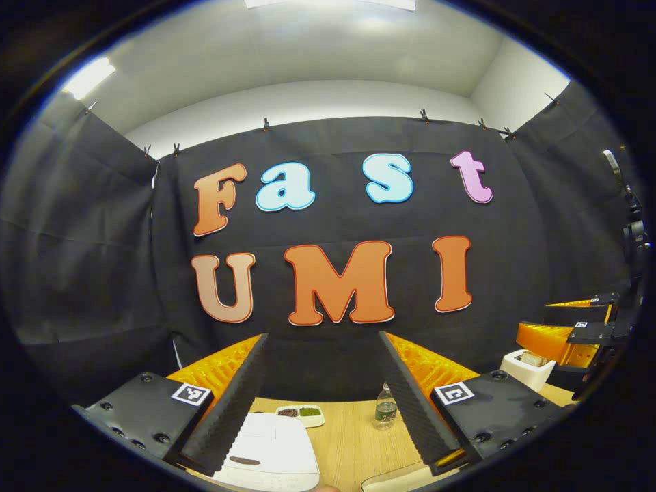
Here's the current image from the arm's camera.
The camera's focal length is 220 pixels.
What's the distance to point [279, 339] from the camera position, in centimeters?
approximately 69.3 centimeters
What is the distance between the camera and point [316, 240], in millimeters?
approximately 716 millimeters
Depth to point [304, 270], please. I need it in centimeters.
approximately 70.0 centimeters
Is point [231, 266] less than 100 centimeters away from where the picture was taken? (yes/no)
yes
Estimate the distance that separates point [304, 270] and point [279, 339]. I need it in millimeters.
approximately 298 millimeters
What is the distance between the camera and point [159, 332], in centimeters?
approximately 68.8 centimeters
